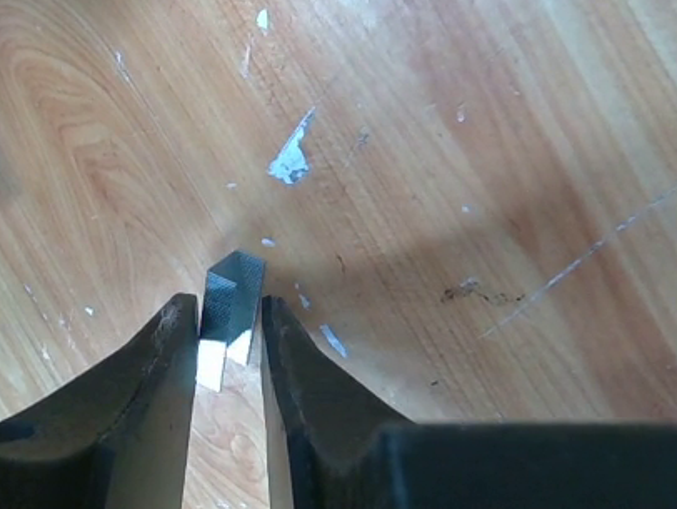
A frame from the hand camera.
Query: How far off is the surface at (264, 309) from whoever took this picture?
Result: about 0.144 m
Query: closer to camera: the surface at (232, 449) or the surface at (304, 40)?
Result: the surface at (304, 40)
Query: I want to know how far the surface at (354, 276) is from the camera.
Result: about 0.139 m
Query: Range to the surface at (366, 286)?
Result: about 0.139 m
